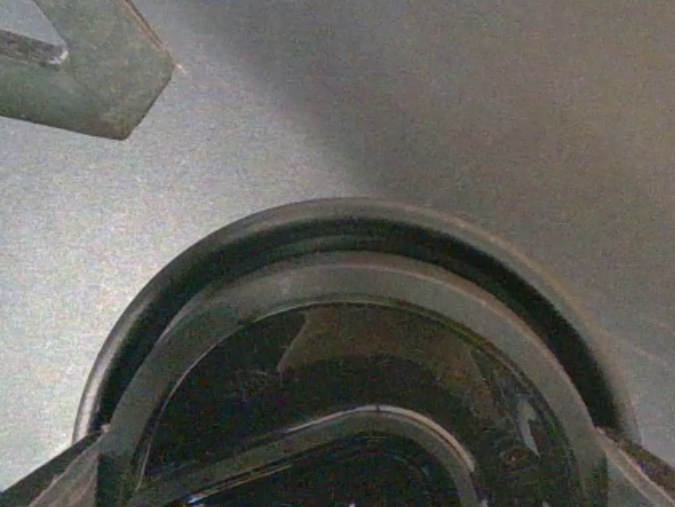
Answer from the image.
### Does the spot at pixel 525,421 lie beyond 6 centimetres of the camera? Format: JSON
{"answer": true}

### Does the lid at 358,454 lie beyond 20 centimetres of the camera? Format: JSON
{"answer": false}

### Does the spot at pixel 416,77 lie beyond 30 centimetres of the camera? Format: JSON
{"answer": false}

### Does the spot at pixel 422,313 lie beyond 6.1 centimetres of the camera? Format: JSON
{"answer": true}

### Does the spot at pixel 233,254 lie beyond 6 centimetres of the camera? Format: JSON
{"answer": true}

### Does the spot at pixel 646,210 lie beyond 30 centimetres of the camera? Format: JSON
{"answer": false}

